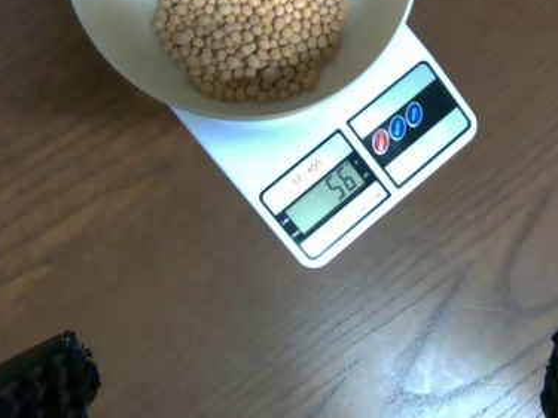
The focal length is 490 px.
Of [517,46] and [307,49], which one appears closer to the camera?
[307,49]

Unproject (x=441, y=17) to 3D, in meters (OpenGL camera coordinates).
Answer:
(0.115, 0.135, -0.328)

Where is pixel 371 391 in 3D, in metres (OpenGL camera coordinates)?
(0.062, -0.122, -0.319)

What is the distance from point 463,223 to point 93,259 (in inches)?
9.72

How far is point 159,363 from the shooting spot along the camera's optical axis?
1.053 feet

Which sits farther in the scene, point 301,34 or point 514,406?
point 514,406

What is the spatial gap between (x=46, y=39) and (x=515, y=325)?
0.369 m

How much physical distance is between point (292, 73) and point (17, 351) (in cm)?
24.6

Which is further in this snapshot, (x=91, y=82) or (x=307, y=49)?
(x=91, y=82)

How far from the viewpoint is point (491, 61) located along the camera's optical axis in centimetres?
32.6

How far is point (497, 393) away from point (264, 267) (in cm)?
18.1

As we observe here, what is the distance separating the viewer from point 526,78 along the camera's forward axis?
1.068 ft

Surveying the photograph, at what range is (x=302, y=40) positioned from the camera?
28.5 centimetres

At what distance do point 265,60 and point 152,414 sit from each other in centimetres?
23.3

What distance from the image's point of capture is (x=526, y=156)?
32.4cm

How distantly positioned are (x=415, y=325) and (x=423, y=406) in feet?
0.180

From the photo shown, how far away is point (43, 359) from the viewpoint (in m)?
0.088

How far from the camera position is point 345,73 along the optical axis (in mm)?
256

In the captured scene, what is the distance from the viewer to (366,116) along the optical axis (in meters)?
0.306

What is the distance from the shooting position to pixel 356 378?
12.57 inches

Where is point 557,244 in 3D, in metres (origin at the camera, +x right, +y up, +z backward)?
(0.195, -0.025, -0.321)
